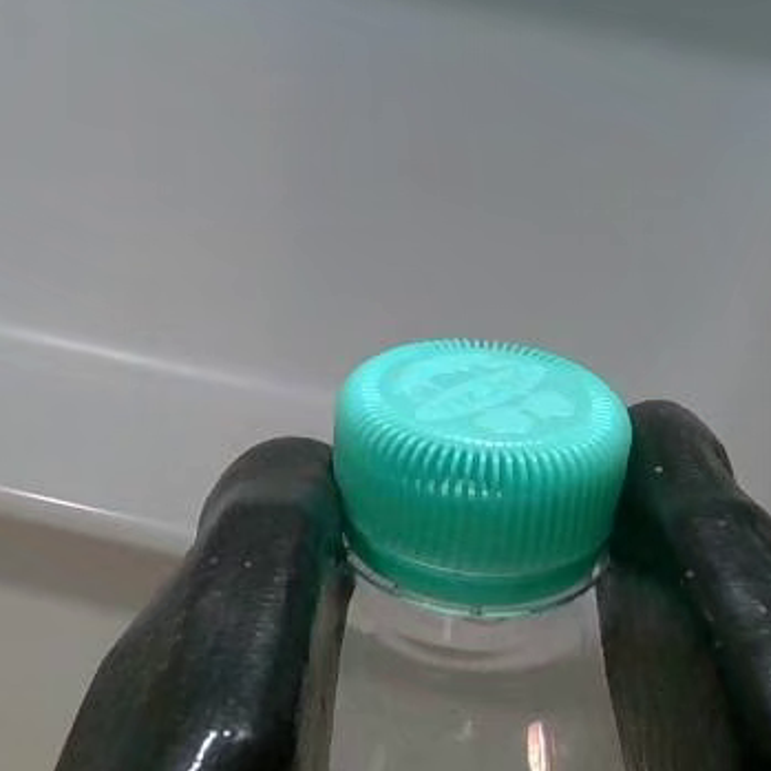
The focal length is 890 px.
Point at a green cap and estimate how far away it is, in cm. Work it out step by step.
Position in the image: (478, 449)
Opposite edges: (334, 463), (620, 489)
Size in the image = √((620 − 334)² + (489 − 463)²) = 287 px
True size ≈ 2.8 cm
Depth = focal length × true size ÷ size in the image = 890 × 2.8 ÷ 287 = 8.7 cm
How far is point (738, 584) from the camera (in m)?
0.066
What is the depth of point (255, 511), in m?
0.078
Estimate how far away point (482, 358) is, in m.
0.098
